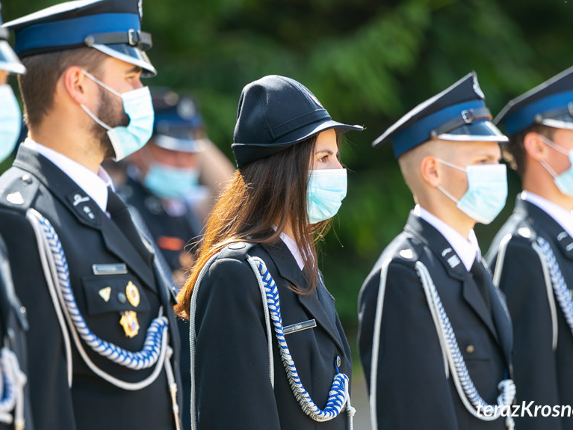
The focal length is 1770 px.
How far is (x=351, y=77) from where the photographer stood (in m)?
17.7

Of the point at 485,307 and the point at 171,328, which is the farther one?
the point at 485,307

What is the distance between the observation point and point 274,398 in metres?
5.59

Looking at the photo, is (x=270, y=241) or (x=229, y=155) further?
(x=229, y=155)

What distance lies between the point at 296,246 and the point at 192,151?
722cm

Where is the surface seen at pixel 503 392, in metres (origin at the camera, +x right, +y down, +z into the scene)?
(0.90, 0.74, 7.31)

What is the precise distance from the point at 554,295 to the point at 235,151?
9.31 feet

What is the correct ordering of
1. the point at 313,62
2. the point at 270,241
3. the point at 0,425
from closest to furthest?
the point at 0,425, the point at 270,241, the point at 313,62

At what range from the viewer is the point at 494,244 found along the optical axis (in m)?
9.17

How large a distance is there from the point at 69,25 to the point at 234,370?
1.50 meters

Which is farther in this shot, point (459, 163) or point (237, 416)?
point (459, 163)

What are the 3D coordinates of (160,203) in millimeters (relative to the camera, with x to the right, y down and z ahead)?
(-912, -81, 12830)

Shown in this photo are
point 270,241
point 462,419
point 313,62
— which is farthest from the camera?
point 313,62

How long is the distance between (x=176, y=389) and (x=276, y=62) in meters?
11.7

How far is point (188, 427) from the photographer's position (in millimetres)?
9212

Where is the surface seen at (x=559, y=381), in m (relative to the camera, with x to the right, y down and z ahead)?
(1.34, 0.82, 8.68)

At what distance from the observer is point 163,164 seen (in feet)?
43.6

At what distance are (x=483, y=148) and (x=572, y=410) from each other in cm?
140

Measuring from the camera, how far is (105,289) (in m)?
5.81

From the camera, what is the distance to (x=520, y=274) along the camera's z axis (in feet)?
28.4

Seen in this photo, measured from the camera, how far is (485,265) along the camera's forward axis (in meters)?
8.43

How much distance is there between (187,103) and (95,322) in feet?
26.8

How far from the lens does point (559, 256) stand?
908 centimetres
